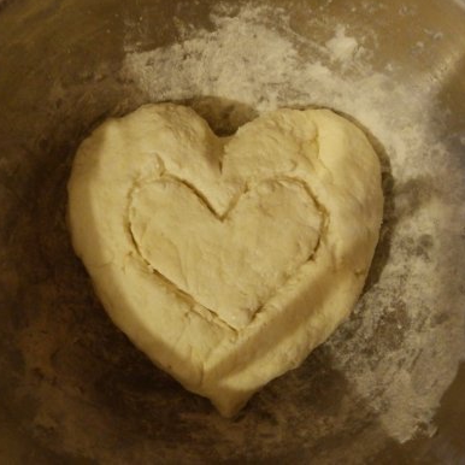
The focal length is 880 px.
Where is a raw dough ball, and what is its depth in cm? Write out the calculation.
Pixel: (225, 239)
Edge pixels: (71, 231), (375, 243)
Size in the image = √((375 - 71)² + (243 - 231)²) = 304 px
Real size ≈ 14.5 cm
Distance from the camera = focal length · real size / size in the image = 880 · 14.5 / 304 = 42.0 cm
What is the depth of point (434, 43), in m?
0.400
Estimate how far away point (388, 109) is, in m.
0.430
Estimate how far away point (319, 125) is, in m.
0.437
